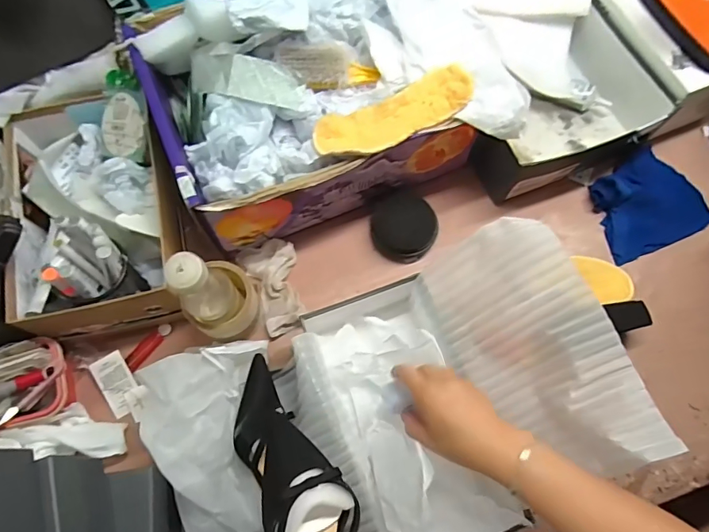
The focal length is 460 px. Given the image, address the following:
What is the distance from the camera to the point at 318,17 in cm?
59.5

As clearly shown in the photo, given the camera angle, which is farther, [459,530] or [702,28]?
[702,28]

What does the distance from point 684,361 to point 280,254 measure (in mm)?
566

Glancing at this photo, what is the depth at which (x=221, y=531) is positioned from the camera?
482 mm

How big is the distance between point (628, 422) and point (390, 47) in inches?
19.31

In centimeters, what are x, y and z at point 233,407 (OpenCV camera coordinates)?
(-14.1, 16.5, 51.0)

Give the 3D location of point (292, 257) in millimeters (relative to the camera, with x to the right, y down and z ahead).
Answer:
(-89, -9, 639)

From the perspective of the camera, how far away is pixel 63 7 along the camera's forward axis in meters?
0.558

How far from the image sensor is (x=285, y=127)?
1.967 ft

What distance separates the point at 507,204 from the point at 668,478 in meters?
0.412

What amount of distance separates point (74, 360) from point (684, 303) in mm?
826

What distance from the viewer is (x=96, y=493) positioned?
41.3 centimetres

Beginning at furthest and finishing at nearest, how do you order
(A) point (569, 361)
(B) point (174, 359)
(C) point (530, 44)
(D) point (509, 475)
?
(C) point (530, 44) → (B) point (174, 359) → (A) point (569, 361) → (D) point (509, 475)

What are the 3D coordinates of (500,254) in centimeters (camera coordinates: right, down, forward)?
(15.1, -1.0, 48.7)

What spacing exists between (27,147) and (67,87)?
0.337 feet

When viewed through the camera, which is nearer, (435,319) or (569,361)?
(569,361)

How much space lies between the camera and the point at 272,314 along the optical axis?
24.09 inches

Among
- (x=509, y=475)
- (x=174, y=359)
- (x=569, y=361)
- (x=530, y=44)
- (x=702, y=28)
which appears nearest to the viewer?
(x=509, y=475)

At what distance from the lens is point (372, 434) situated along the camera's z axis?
489 millimetres

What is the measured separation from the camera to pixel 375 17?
62.8 centimetres

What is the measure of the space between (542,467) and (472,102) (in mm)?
411

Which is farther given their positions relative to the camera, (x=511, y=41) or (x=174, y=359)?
(x=511, y=41)

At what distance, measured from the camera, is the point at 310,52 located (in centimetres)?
59.0
